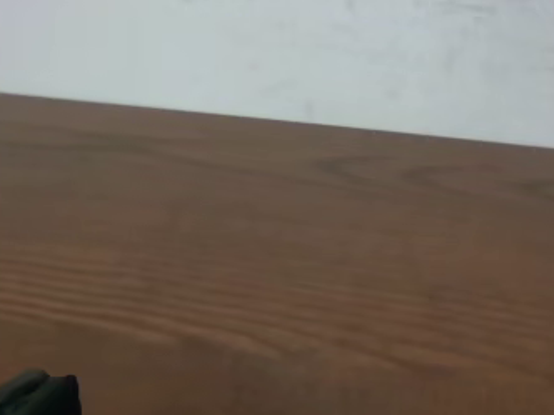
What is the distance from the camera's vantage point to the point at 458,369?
0.313 metres

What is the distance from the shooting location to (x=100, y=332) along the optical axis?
33.8cm

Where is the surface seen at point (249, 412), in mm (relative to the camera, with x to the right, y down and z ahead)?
(-14, 109, 289)

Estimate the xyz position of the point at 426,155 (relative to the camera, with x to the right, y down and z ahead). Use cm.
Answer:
(15.7, -5.4, 55.7)

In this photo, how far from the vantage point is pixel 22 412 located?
0.088m

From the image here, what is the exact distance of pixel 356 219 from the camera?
0.450 m

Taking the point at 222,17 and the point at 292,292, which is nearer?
the point at 292,292

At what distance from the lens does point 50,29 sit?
0.616 meters

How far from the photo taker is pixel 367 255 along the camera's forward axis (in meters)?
0.407

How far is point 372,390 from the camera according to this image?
30.0 centimetres

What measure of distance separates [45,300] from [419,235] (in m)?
0.276

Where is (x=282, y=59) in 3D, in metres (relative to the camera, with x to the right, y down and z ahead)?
(0.008, -0.160, 0.588)

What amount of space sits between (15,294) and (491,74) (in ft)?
1.586

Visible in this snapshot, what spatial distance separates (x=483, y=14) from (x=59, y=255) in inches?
17.66

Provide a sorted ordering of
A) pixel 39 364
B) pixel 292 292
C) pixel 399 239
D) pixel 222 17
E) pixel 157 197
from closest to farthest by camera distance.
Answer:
pixel 39 364 → pixel 292 292 → pixel 399 239 → pixel 157 197 → pixel 222 17

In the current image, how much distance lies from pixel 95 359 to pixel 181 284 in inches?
3.07

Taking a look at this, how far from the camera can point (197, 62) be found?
1.990 feet

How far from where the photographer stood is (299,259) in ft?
1.326

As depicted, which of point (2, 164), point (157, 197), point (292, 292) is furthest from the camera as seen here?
point (2, 164)

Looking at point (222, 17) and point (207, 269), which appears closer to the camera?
point (207, 269)

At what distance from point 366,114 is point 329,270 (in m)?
0.267

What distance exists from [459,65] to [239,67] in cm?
23.7

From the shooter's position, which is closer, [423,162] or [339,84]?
[423,162]
